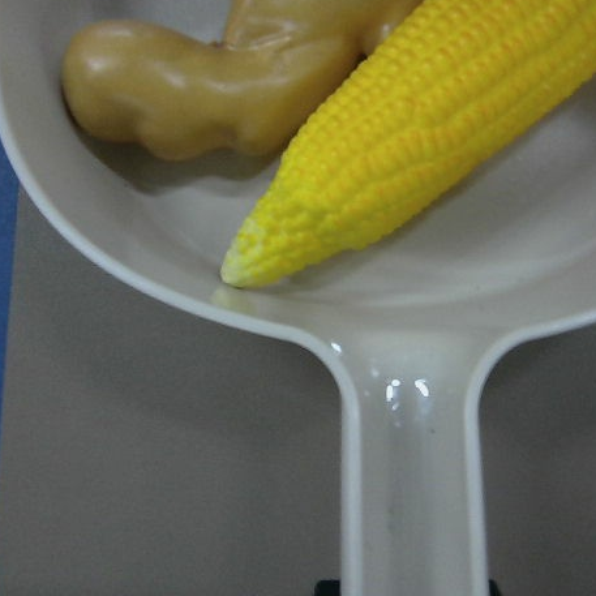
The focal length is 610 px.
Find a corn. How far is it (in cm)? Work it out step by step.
Pixel: (502, 42)
Endpoints: (390, 35), (491, 155)
Apparent size = sqrt((491 - 390)^2 + (155 - 35)^2) = 157 px
Actual size ≈ 4.4 cm
Distance from the camera = focal length * actual size / apparent size = 610 * 4.4 / 157 = 17.1 cm
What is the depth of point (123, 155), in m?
0.187
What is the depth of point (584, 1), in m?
0.165
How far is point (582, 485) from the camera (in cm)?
19.8
